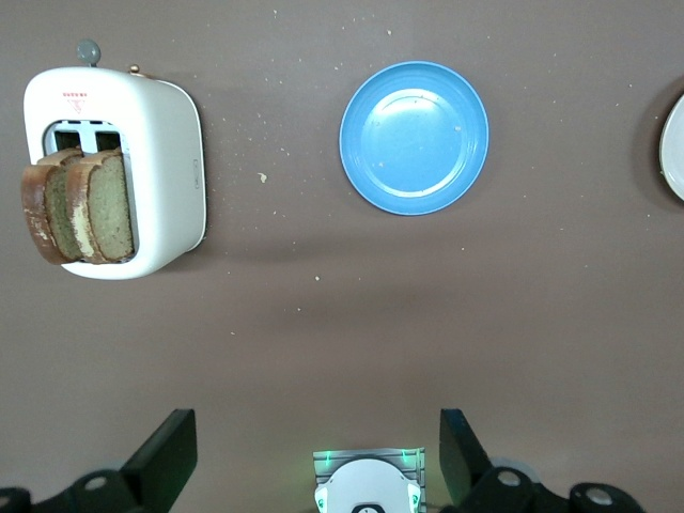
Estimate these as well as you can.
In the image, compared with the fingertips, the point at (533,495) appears lower.
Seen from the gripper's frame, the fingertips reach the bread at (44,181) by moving 10.3 inches to the left, 4.6 inches up and 8.5 inches forward.
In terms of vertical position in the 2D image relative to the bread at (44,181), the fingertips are further down.
